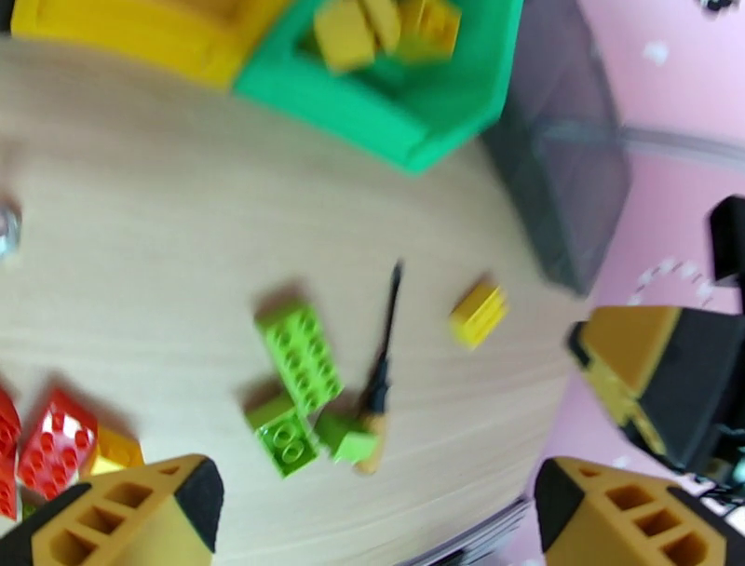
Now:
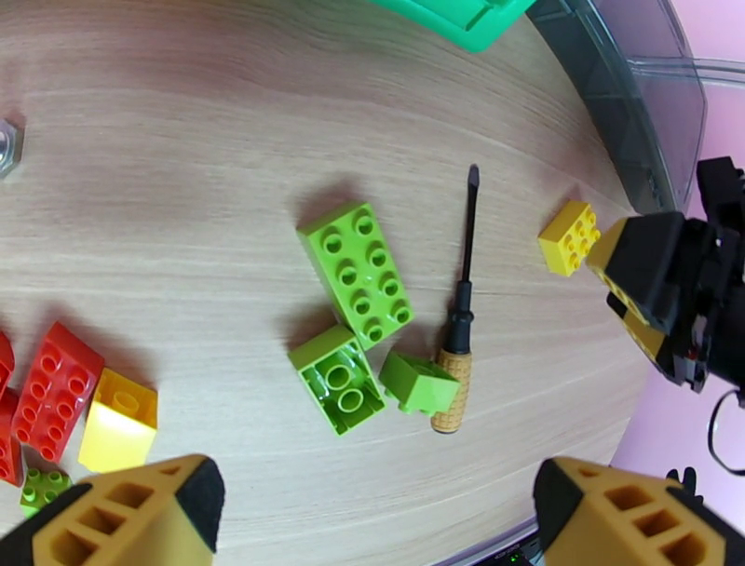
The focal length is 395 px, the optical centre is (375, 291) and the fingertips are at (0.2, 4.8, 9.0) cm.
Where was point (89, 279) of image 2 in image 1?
[85, 354]
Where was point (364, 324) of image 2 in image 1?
[305, 397]
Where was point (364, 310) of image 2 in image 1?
[305, 387]
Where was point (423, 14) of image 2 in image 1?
[368, 146]
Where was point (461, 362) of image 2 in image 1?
[380, 419]
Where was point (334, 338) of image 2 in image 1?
[281, 405]
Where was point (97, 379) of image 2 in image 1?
[95, 436]
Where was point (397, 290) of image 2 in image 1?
[330, 371]
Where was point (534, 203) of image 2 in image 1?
[448, 287]
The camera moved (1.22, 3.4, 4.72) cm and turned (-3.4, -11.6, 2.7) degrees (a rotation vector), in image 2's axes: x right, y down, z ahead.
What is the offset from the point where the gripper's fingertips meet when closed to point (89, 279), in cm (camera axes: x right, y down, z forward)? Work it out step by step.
Match in image 1: (85, 354)
Lens distortion: too large to triangulate
Depth by eye ≈ 13.5 cm
Right of the camera ≈ -12.5 cm
Down from the camera ≈ -0.5 cm
From the fingertips = (right, down, depth) - fingertips = (-12.5, -0.5, 13.5) - (0.2, 4.8, 9.0) = (-12.7, -5.3, 4.5) cm
Between the fingers? no
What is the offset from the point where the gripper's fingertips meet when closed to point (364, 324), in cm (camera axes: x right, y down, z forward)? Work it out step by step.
Match in image 1: (305, 397)
Lens distortion: too large to triangulate
Depth by eye ≈ 18.4 cm
Right of the camera = (x - centre x) × depth / focal length = (364 - 375) × 18.4 / 395 = -0.5 cm
Down from the camera = (y - centre y) × depth / focal length = (324 - 291) × 18.4 / 395 = 1.5 cm
From the fingertips = (right, down, depth) - fingertips = (-0.5, 1.5, 18.4) - (0.2, 4.8, 9.0) = (-0.7, -3.3, 9.4) cm
Between the fingers? no
